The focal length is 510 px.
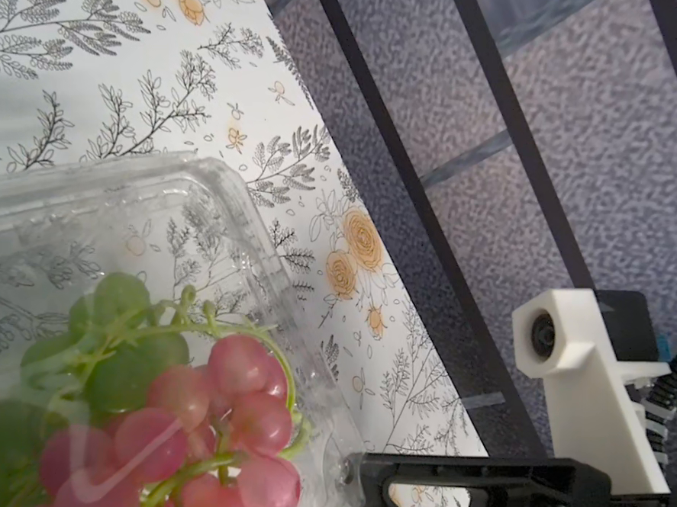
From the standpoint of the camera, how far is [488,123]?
0.386 metres

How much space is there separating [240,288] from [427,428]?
16.7 cm

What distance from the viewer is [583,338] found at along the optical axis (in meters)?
0.195

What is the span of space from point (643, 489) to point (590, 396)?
33mm

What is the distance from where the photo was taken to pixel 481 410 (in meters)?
0.462

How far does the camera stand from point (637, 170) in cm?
35.4

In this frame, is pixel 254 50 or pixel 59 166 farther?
pixel 254 50

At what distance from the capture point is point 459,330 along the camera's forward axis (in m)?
0.446

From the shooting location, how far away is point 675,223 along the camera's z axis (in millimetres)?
352

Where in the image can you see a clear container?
(240,225)

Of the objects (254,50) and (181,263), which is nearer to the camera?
(181,263)

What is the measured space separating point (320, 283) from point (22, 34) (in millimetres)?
178

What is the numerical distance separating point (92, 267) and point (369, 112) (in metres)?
0.279

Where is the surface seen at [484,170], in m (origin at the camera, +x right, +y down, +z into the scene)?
(0.104, -0.054, 0.397)

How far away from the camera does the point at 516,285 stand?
41.2 cm

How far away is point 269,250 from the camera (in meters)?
0.276

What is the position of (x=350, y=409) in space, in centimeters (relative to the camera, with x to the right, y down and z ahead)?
(0.7, 8.3, 28.5)

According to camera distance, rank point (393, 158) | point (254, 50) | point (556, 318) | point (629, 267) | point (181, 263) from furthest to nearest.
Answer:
point (393, 158) > point (629, 267) > point (254, 50) > point (181, 263) > point (556, 318)
